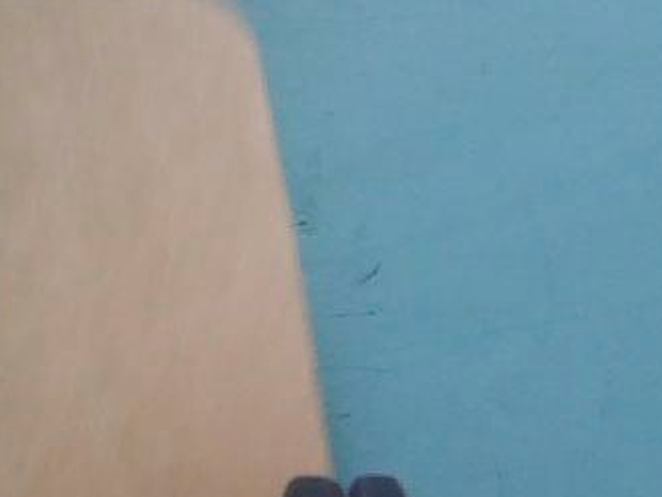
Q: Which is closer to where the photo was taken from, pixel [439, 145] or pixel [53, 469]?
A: Pixel [53, 469]
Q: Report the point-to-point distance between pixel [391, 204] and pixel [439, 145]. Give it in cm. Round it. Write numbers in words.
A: Two centimetres
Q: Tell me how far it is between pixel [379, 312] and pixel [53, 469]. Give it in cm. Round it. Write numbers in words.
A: Eight centimetres
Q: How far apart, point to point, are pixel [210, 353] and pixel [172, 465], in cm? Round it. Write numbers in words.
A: Three centimetres
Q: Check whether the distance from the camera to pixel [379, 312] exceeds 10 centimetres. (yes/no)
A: Yes
